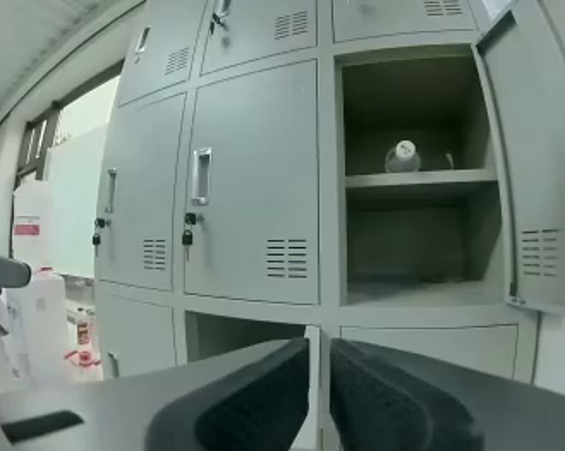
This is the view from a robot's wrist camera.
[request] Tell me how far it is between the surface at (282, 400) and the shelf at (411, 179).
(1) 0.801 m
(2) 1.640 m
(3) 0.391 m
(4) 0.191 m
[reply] (3) 0.391 m
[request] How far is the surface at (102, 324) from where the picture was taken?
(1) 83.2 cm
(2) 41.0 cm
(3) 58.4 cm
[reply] (3) 58.4 cm
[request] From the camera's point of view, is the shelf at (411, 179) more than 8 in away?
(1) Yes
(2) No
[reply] (1) Yes
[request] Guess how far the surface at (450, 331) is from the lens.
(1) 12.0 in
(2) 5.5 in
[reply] (1) 12.0 in
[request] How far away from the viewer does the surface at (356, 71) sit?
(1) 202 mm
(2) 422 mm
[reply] (2) 422 mm
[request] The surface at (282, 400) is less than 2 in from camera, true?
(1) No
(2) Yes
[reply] (1) No
